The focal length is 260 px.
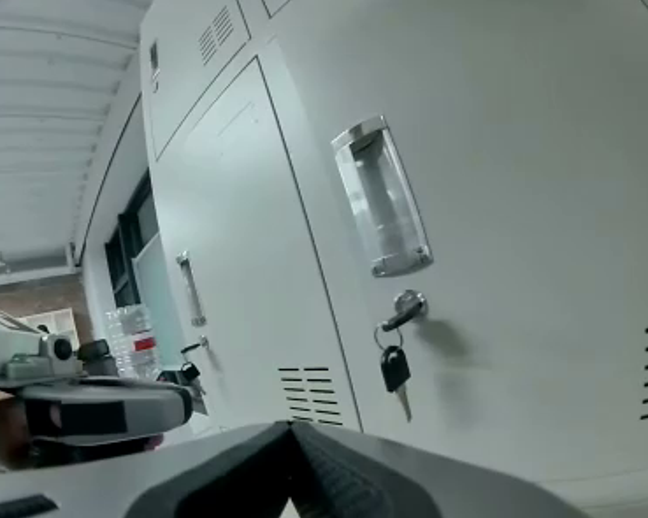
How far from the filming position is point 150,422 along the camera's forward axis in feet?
0.38

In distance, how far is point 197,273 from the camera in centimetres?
32.9

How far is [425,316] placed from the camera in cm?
17.2

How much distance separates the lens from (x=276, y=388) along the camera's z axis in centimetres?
26.1

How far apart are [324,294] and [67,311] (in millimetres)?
4915

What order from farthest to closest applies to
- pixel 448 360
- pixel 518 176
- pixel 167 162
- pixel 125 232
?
pixel 125 232 > pixel 167 162 > pixel 448 360 > pixel 518 176

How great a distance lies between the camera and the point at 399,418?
0.18 metres

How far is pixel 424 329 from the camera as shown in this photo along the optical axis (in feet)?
0.57

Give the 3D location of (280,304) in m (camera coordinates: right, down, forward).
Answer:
(-0.042, 0.044, 0.248)

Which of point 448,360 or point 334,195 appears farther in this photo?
point 334,195

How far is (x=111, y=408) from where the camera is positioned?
0.344 ft

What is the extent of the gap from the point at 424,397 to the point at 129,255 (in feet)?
11.04

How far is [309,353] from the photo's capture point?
0.23m

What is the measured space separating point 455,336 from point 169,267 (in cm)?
40.0

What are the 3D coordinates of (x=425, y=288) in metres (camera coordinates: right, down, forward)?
(0.067, 0.019, 0.171)

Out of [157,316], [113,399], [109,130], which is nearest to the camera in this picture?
[113,399]

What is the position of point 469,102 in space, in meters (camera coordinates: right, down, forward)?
(0.091, -0.097, 0.146)

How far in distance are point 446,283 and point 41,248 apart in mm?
5211

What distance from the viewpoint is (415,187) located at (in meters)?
0.17

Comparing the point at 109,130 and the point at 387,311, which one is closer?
the point at 387,311

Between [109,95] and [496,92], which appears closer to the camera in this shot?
[496,92]

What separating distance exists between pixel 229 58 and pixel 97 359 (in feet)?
9.53

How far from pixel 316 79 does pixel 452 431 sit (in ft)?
0.96
